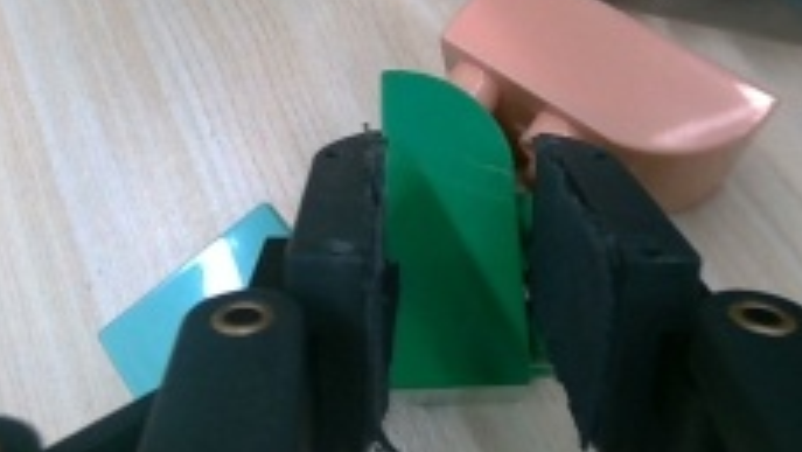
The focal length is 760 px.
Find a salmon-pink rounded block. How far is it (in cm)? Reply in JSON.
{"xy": [569, 68], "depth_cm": 11.6}
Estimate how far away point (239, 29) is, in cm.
16.6
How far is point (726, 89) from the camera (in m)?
0.11
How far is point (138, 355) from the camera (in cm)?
9.2
